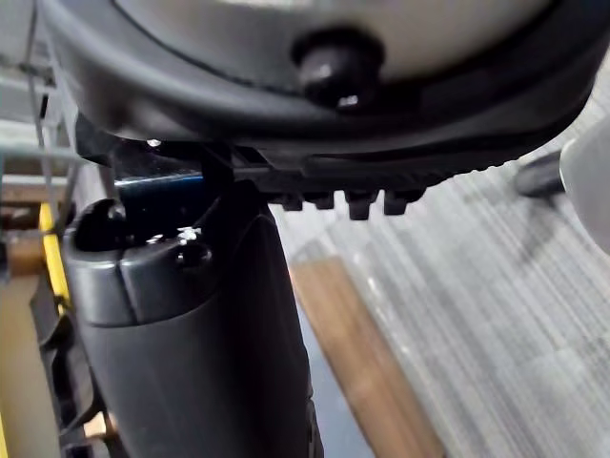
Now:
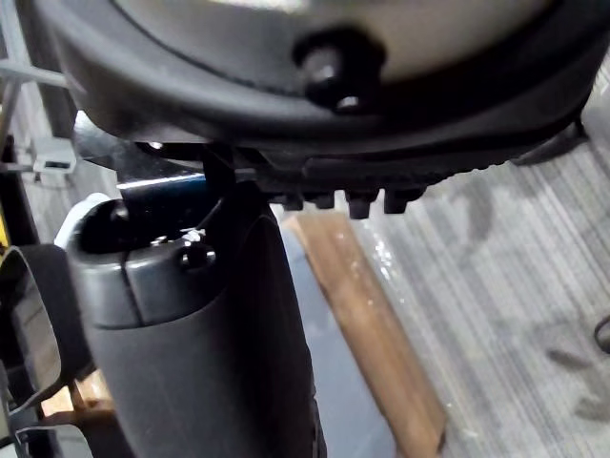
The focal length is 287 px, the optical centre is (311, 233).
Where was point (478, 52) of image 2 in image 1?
on the gripper
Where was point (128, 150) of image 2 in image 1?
on the gripper
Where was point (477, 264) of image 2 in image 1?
[455, 300]
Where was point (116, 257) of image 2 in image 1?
on the gripper
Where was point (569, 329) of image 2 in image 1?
[547, 363]
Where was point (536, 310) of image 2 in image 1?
[513, 344]
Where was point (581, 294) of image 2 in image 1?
[552, 328]
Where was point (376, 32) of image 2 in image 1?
on the gripper
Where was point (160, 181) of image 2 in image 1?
moved
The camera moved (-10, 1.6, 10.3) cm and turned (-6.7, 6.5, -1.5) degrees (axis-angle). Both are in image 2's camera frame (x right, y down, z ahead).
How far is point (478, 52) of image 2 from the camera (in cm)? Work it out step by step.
Same point in image 1: it moves with the camera, so can't triangulate
Estimated depth ≈ 4.6 cm
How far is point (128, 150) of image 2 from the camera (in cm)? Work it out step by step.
Same point in image 1: it moves with the camera, so can't triangulate
Estimated depth ≈ 6.2 cm
